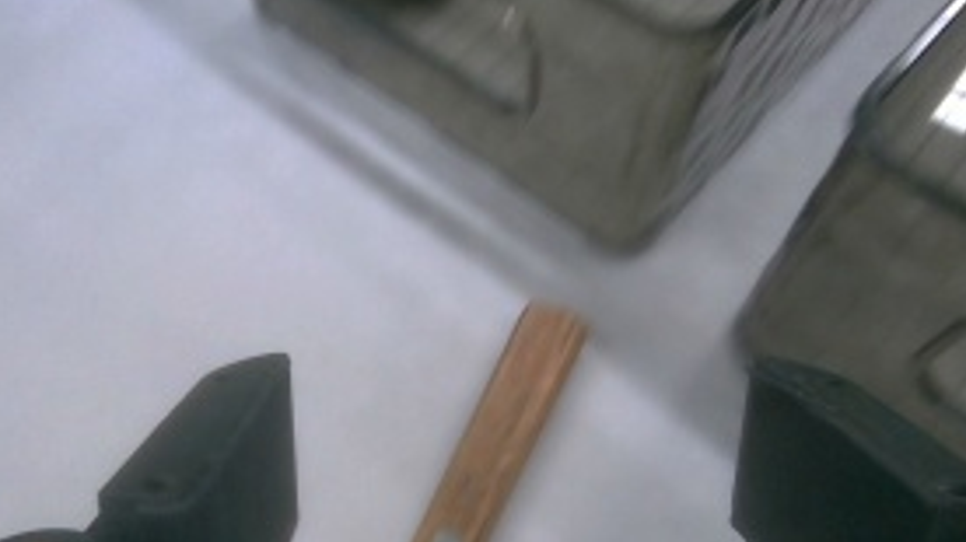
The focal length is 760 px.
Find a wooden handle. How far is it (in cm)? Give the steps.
Pixel: (547, 337)
Opposite edges: (435, 497), (492, 525)
Size in the image = sqrt((492 - 435)^2 + (525 - 497)^2) = 64 px
Actual size ≈ 1.4 cm
Distance = focal length * actual size / size in the image = 760 * 1.4 / 64 = 16.6 cm
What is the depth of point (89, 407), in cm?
19.1
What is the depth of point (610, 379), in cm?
18.9
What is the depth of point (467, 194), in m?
0.212
